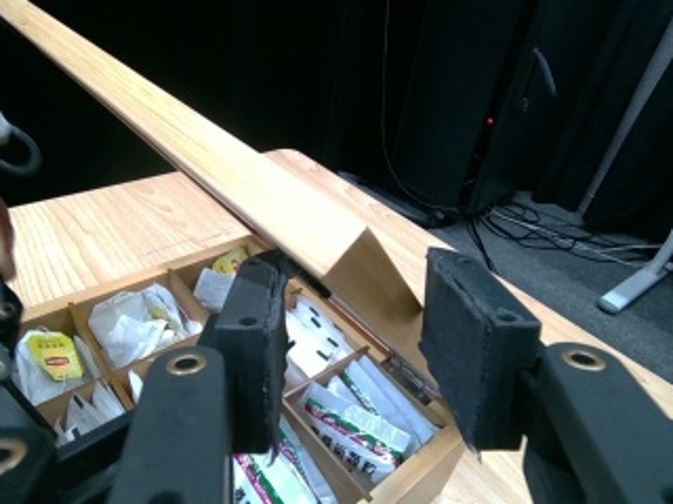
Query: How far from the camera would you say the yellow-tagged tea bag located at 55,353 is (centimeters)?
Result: I'd estimate 26.6 centimeters.
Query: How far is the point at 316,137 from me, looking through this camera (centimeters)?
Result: It's 171.4 centimeters away.
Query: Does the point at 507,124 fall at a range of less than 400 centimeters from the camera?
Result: yes
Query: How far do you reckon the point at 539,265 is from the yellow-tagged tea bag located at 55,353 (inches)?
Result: I get 70.4 inches.
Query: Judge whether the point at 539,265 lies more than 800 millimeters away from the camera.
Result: yes
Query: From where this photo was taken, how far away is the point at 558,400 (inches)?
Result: 2.5 inches from the camera.
